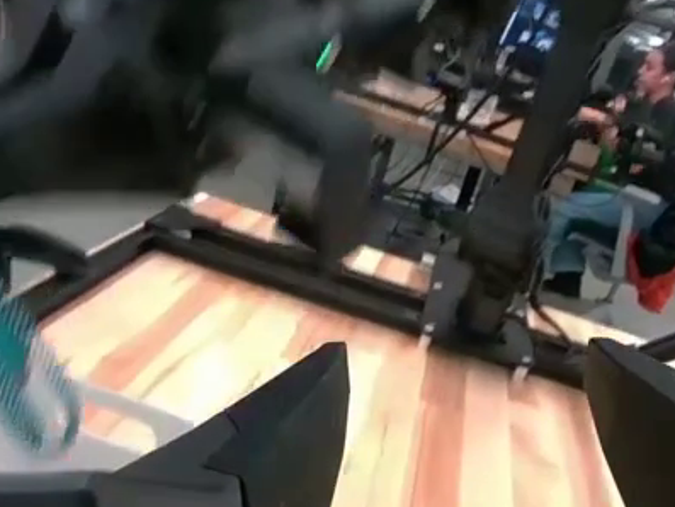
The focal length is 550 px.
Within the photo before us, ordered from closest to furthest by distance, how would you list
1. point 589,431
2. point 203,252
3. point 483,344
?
point 589,431
point 483,344
point 203,252

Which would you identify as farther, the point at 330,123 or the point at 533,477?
the point at 533,477

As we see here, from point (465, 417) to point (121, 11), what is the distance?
41.8 cm

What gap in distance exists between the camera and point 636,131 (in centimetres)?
166.7

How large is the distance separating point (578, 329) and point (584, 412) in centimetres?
15.7

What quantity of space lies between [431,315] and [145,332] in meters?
0.282

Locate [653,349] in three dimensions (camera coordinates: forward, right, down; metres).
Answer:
(0.535, 0.332, 0.101)

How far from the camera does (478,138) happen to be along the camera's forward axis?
5.940 ft

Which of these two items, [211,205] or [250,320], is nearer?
[250,320]

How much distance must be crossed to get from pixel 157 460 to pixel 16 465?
1.071ft

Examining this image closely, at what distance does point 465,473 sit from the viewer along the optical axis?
1.373 feet

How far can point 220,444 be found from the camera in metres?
0.066

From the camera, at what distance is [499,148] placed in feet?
5.809

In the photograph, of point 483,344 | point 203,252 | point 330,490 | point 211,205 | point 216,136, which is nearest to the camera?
point 330,490

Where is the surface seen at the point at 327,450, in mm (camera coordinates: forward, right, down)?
(87, -1, 31)

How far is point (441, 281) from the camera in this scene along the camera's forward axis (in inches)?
26.35

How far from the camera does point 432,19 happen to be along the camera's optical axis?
242 mm

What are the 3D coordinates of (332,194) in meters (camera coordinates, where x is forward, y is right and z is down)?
(0.138, -0.001, -0.014)

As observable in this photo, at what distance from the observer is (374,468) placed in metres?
0.405

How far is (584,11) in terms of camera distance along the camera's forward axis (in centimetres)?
43.5

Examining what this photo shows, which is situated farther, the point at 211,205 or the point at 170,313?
the point at 211,205

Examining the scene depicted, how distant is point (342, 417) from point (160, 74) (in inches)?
4.48

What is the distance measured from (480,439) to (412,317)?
0.165 meters
